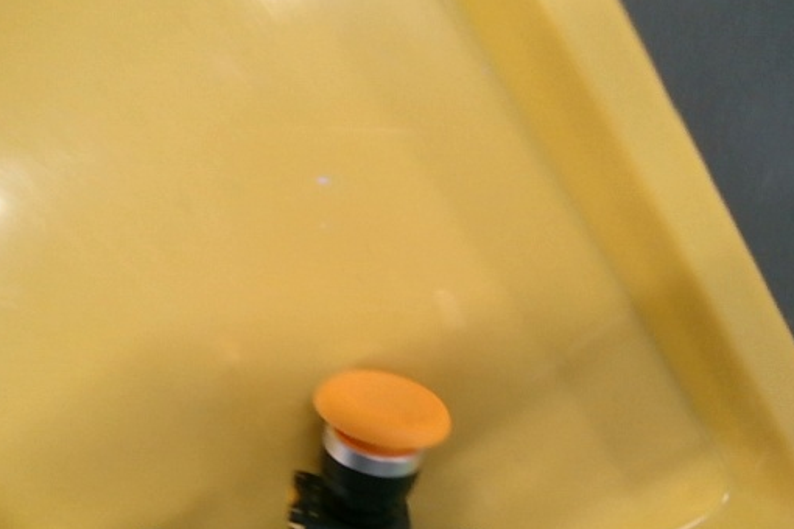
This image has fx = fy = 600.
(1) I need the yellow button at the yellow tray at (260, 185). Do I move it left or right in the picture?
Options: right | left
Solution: left
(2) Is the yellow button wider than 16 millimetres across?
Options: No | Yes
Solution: Yes
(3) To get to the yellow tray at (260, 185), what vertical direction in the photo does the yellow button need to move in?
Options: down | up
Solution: up
